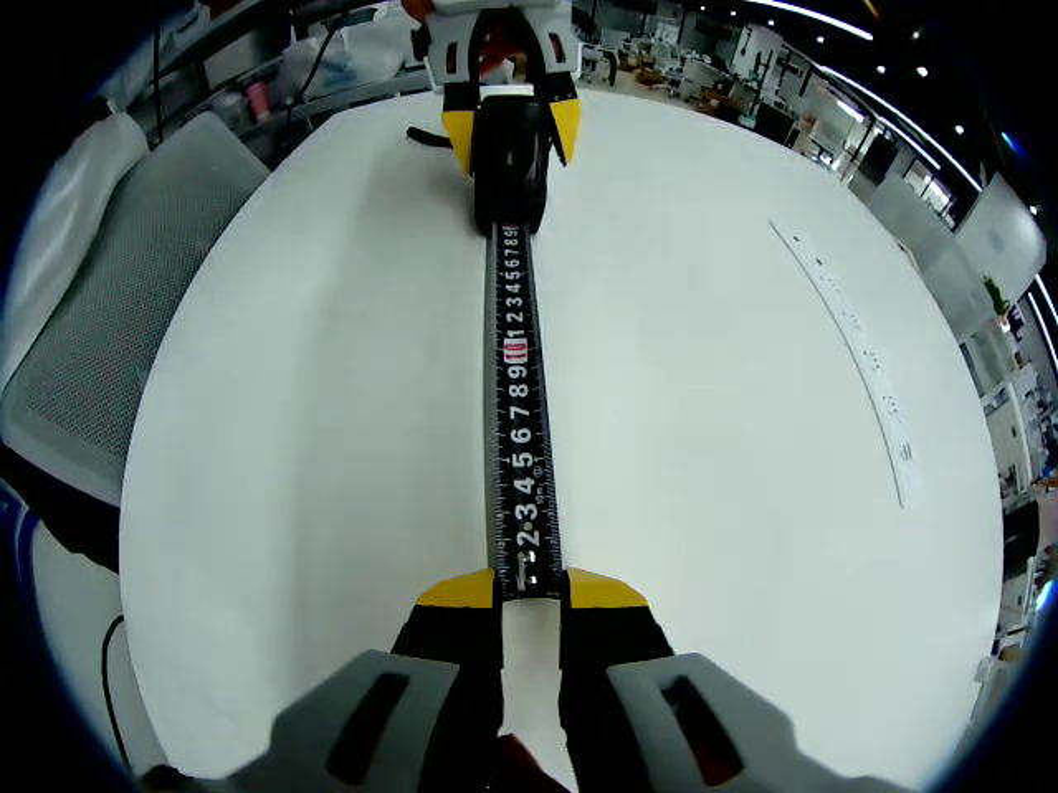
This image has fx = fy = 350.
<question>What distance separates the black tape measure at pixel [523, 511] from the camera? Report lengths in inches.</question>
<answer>4.7 in</answer>
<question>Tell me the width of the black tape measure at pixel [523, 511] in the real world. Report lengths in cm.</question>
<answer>2.3 cm</answer>
